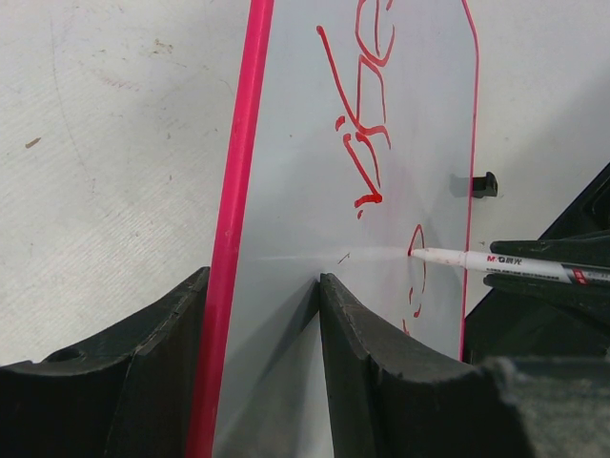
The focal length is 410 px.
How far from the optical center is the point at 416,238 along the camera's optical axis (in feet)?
0.799

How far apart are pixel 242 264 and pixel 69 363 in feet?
0.194

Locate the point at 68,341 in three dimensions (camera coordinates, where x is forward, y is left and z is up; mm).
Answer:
(287, 172, -81)

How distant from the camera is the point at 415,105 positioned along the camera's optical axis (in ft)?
0.786

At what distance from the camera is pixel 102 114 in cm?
30.9

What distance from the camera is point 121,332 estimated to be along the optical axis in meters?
0.086

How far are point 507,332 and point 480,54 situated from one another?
26.5 cm

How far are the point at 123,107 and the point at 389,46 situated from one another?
21.2 centimetres

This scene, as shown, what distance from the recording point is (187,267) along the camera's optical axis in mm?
316

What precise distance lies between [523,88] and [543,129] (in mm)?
45

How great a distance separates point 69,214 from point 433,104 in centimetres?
26.8

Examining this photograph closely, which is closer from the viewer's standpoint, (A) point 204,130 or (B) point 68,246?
(B) point 68,246

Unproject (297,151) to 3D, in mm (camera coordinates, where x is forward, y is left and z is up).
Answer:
(143, 3, 27)

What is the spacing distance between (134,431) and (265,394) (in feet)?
0.195

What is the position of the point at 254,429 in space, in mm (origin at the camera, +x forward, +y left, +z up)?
(123, 16, -61)

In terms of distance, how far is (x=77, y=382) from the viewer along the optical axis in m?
0.053

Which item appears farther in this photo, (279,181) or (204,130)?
(204,130)

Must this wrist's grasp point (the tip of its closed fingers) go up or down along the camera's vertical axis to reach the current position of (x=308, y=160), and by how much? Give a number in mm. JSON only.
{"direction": "up", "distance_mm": 43}

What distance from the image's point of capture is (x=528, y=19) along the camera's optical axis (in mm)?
429

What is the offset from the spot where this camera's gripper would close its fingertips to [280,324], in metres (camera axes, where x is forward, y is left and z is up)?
(-0.016, -0.006, -0.012)

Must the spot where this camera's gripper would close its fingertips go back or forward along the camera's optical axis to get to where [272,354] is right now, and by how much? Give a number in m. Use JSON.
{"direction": "back", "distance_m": 0.019}

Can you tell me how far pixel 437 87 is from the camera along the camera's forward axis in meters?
0.276

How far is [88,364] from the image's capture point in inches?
2.56

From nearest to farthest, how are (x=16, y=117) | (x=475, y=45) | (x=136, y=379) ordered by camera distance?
(x=136, y=379) < (x=16, y=117) < (x=475, y=45)

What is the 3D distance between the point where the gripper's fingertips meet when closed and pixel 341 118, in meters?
0.072

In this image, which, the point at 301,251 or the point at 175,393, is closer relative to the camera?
the point at 175,393

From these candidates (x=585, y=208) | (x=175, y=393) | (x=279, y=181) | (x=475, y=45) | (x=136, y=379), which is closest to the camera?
(x=136, y=379)
